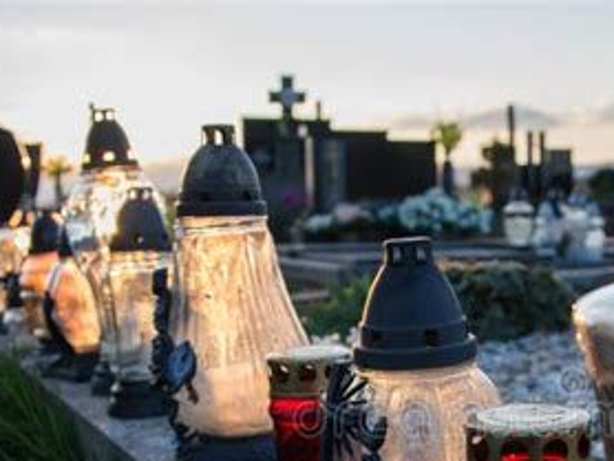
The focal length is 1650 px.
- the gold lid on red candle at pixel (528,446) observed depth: 851 mm
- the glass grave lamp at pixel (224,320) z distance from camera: 1216 mm
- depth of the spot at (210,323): 1213 mm
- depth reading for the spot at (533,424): 859 mm
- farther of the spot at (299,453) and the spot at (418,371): The spot at (299,453)
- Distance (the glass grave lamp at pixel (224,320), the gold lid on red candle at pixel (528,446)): 432 mm
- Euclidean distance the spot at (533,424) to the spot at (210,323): 427 mm
